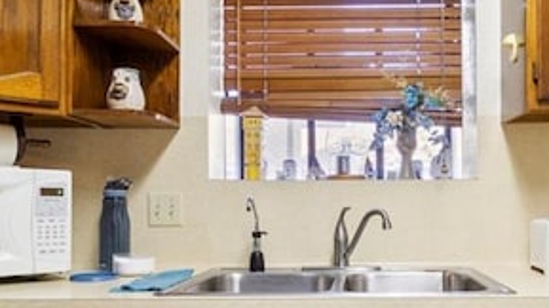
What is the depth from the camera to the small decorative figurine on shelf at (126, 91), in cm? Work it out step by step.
Edge pixels: (125, 66), (125, 111)
Real size across the view ≈ 13.0 cm
Size in the image = 111 − 66 = 45 px
Focal length ≈ 610 px
Depth = focal length × real size ÷ size in the image = 610 × 13.0 ÷ 45 = 176.2 cm
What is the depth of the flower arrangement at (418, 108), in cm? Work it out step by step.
Edge pixels: (373, 129), (455, 103)
Real size across the view ≈ 27.5 cm
Size in the image = √((455 − 373)² + (129 − 103)²) = 86 px
Depth = focal length × real size ÷ size in the image = 610 × 27.5 ÷ 86 = 195.1 cm
